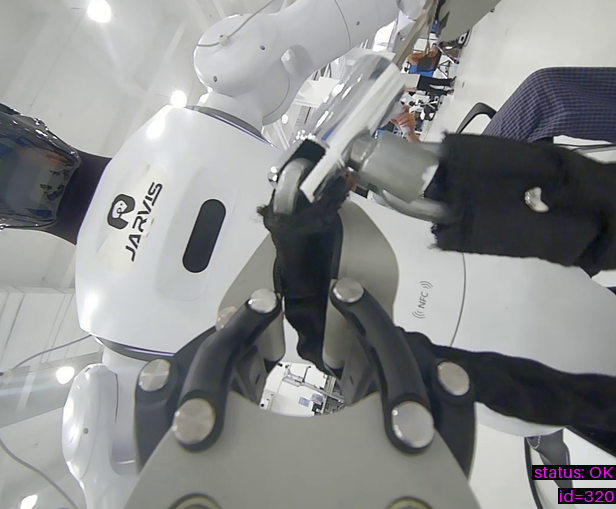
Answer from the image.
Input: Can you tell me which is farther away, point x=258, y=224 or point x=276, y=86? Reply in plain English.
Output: In terms of distance to the camera, between point x=258, y=224 and point x=276, y=86 the larger belongs to point x=276, y=86.
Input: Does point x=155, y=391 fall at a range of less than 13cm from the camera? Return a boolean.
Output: True
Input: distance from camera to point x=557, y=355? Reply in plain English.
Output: The camera's distance to point x=557, y=355 comes out to 28.9cm.
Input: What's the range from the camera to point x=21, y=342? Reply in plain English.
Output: The camera is separated from point x=21, y=342 by 304.3cm.
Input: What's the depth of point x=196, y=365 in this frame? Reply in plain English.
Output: In this image, the depth of point x=196, y=365 is roughly 7.3cm.
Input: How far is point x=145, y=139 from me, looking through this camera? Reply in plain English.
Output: The depth at point x=145, y=139 is 29.8cm.
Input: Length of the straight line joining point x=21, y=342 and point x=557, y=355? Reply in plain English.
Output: Point x=21, y=342 and point x=557, y=355 are 438.6cm apart.
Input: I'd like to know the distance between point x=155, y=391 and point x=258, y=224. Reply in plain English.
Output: Taking depth into account, point x=155, y=391 and point x=258, y=224 are 22.6cm apart.
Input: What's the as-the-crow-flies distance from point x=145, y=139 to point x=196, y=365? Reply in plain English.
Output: Point x=145, y=139 and point x=196, y=365 are 30.7cm apart.
